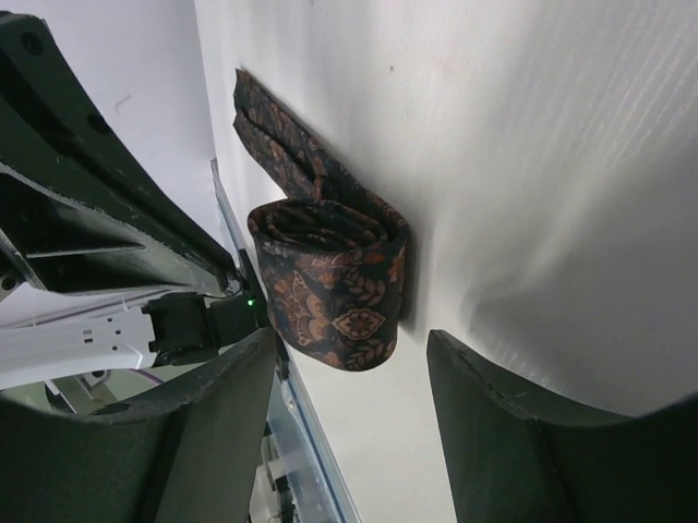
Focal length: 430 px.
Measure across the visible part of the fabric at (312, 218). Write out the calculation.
True size: about 6.7 cm
Edges: (248, 227), (392, 208)
Size in pixels = sqrt((392 - 248)^2 + (227 - 208)^2) = 145 px
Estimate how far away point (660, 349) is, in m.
0.098
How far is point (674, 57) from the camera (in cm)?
8.0
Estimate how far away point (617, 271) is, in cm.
10.3
